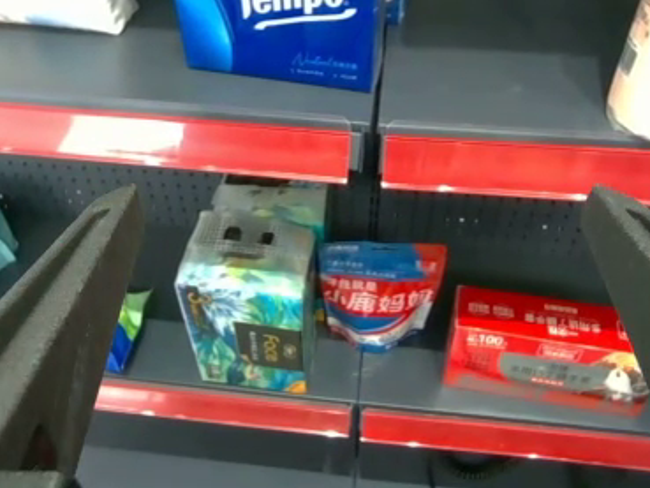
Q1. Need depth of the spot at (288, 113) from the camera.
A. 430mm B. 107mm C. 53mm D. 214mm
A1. A

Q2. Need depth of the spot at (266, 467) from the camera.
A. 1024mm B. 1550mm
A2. A

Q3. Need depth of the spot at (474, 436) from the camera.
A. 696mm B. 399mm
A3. A

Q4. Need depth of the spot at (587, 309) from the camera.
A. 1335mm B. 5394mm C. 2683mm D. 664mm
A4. D

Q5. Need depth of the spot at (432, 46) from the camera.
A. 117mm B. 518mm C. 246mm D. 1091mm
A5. B

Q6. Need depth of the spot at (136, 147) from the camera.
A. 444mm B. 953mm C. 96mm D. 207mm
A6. A

